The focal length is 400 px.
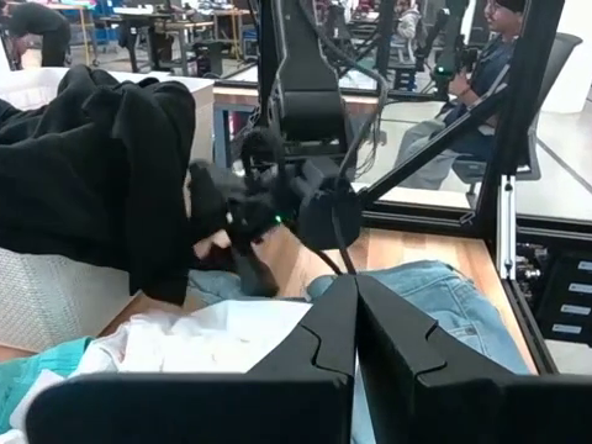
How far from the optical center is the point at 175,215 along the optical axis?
1.226 feet

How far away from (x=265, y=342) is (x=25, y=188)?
0.755 ft

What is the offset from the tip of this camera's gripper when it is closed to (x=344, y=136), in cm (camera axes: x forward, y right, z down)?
(27.6, 3.0, -10.3)

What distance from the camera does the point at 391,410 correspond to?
70 millimetres

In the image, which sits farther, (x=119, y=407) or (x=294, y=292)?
(x=294, y=292)

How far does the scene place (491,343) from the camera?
0.386 meters

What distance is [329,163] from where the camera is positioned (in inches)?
14.16

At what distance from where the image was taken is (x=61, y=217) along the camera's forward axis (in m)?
0.333

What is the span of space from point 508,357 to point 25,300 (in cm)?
46.5

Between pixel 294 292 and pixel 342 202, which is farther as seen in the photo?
pixel 294 292

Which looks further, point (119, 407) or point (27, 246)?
point (27, 246)

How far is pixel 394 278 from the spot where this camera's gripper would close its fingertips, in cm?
37.1

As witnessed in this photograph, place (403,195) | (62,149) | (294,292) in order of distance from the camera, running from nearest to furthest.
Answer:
(62,149) → (294,292) → (403,195)

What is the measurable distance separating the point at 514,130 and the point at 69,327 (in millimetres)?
612

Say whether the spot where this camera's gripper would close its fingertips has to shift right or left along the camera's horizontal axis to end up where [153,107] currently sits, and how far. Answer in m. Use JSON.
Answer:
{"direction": "left", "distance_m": 0.136}

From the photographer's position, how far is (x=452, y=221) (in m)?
0.662

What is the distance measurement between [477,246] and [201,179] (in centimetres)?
45.7

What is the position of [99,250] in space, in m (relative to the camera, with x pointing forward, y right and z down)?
(0.366, -0.174, 0.026)

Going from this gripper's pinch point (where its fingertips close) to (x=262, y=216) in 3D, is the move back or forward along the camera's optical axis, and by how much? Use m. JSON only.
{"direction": "forward", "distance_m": 0.286}

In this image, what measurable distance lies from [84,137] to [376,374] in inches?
13.14

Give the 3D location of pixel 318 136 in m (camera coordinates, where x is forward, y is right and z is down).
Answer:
(0.380, 0.022, -0.081)

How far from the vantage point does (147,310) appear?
1.593ft

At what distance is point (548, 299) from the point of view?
0.650 metres

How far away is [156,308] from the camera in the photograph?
19.19 inches

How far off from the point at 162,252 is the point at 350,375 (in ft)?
1.137

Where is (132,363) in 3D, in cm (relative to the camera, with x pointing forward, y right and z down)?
(35.5, -14.1, 12.3)

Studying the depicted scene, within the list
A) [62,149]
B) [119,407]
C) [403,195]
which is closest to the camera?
[119,407]
